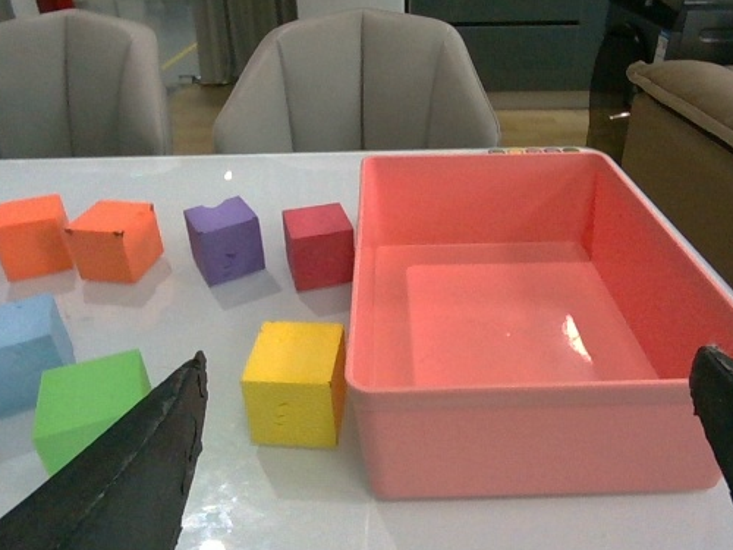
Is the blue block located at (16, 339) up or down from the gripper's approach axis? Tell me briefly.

Go down.

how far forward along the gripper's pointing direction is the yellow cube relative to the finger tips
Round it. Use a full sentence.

The fingertips would draw level with the yellow cube after a forward move of 20 cm.

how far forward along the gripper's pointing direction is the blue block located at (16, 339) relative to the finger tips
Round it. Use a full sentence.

The fingertips would draw level with the blue block located at (16, 339) after a forward move of 25 cm.

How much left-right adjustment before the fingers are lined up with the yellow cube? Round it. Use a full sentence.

Compared with the fingertips, the yellow cube sits off to the side by 6 cm left.

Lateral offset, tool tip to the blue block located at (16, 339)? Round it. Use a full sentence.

The sideways correction needed to align the end effector with the blue block located at (16, 339) is 27 cm left.

